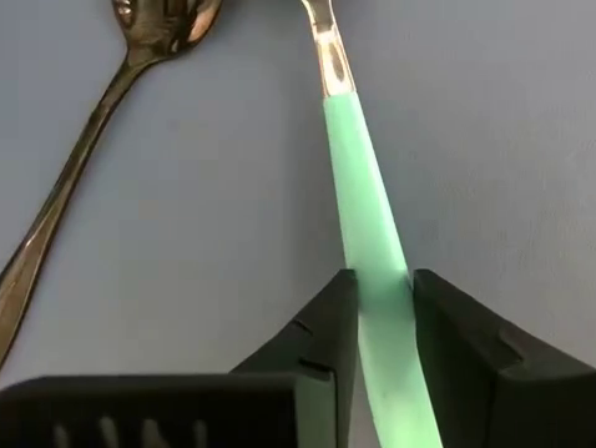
Q: In the image, which direction should the teal-handled spoon located at (360, 187) be nudged to increase its distance from the all-metal spoon located at (64, 195), left or right?
A. right
B. left
A: A.
Q: When the teal-handled spoon located at (360, 187) is pulled away from the all-metal spoon located at (64, 195), which side of the teal-handled spoon located at (360, 187) goes last, left or right?
A. right
B. left
A: B.
